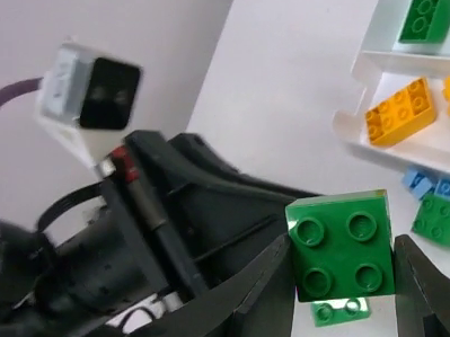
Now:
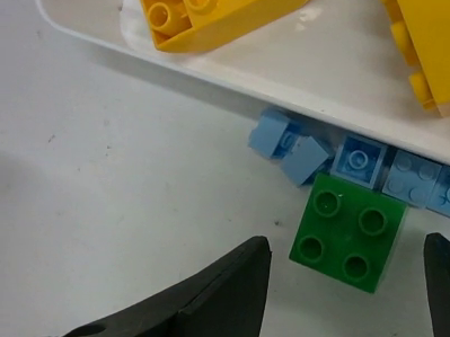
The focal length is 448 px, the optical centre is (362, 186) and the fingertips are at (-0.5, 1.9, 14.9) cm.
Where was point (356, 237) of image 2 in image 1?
[437, 218]
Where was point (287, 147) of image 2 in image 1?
[417, 183]
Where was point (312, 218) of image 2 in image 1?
[421, 211]
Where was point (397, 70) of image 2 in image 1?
out of view
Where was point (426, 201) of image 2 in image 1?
out of view
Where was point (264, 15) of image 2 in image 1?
[413, 127]
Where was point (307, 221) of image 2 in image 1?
[419, 213]
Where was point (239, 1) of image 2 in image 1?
[401, 122]
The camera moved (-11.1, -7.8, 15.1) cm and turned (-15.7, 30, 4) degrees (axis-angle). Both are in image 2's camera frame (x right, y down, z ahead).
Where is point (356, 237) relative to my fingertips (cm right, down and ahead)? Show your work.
Same point in image 1: (437, 218)
Lens distortion: small
Without the rotation = (437, 218) rotated by (15.7, -30, -4) degrees = (190, 92)
Disparity in x = 190 − 356 = -166 px
Pixels from centre = 190 − 362 = -172 px
Depth = (focal length × move right − pixels from centre × move ahead) ÷ disparity = (448 × (-11.1) − (-172) × 15.1) ÷ (-166) = (-4972.8 − (-2597.2)) ÷ (-166) = -2375.6 ÷ (-166) = 14.3 cm
Right of the camera = (x − centre x) × depth ÷ focal length = (356 − 362) × 14.3 ÷ 448 = -0.2 cm
Down from the camera = (y − centre y) × depth ÷ focal length = (237 − 186) × 14.3 ÷ 448 = 1.6 cm
Offset = (right, down, depth) − fingertips = (-0.2, 1.6, 14.3) − (-0.5, 1.9, 14.9) = (0.3, -0.3, -0.6) cm
Would closing now pinch that exact spot? yes
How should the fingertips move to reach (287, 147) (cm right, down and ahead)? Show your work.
Same point in image 1: (417, 183)
Lens distortion: small
Without the rotation = (417, 183) rotated by (15.7, -30, -4) degrees = (162, 53)
Disparity in x = 162 − 287 = -125 px
Pixels from centre = 162 − 362 = -200 px
Depth = (focal length × move right − pixels from centre × move ahead) ÷ disparity = (448 × (-11.1) − (-200) × 15.1) ÷ (-125) = (-4972.8 − (-3020)) ÷ (-125) = -1952.8 ÷ (-125) = 15.6 cm
Right of the camera = (x − centre x) × depth ÷ focal length = (287 − 362) × 15.6 ÷ 448 = -2.6 cm
Down from the camera = (y − centre y) × depth ÷ focal length = (147 − 186) × 15.6 ÷ 448 = -1.4 cm
Offset = (right, down, depth) − fingertips = (-2.6, -1.4, 15.6) − (-0.5, 1.9, 14.9) = (-2.1, -3.3, 0.7) cm
Would closing now pinch that exact spot? no
